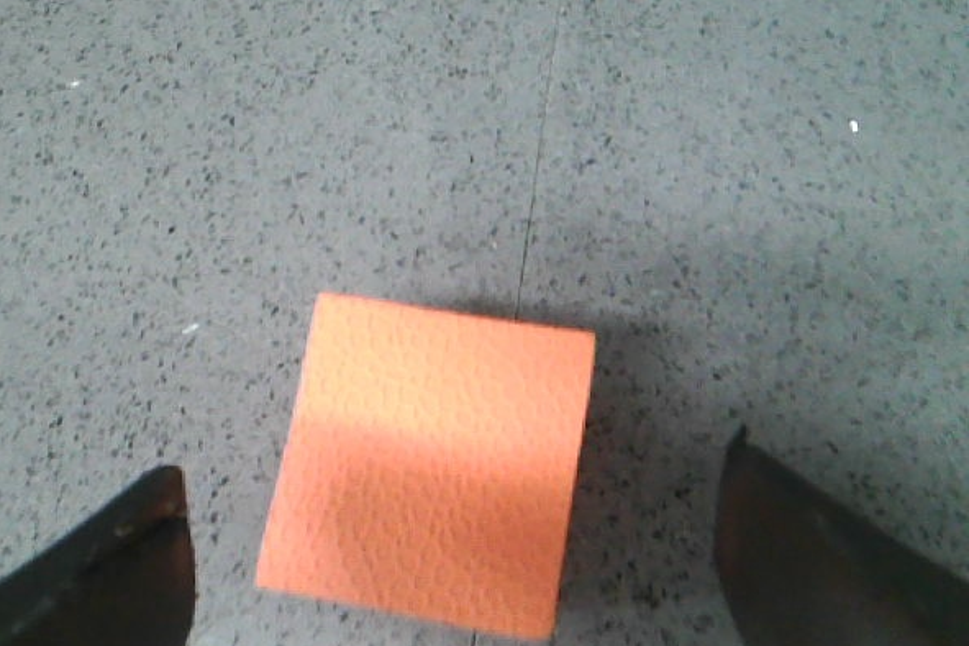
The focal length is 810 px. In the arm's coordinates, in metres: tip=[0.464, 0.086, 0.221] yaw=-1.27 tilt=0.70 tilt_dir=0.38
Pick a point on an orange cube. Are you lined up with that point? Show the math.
Orange cube: at (420, 505)
Going straight down, the gripper lands at: (474, 532)
Gap right in the picture ≈ -0.010 m
Gap up in the picture ≈ 0.005 m
Picture right, in the arm's axes = (cos(yaw), sin(yaw)) = (cos(-1.27), sin(-1.27)) = (0.296, -0.955)
Picture up, in the arm's axes = (-sin(yaw), cos(yaw)) = (0.955, 0.296)
Move = gap right × picture right + gap up × picture up = -0.010 × (0.296, -0.955) + 0.005 × (0.955, 0.296) = (0.002, 0.011) m
New position = tip + move = (0.464, 0.086) + (0.002, 0.011) = (0.466, 0.097) m
Distance to move = √(0.002² + 0.011²) = 0.011 m
Lined up (within 0.02 m)? 0.011 < 0.02, so yes
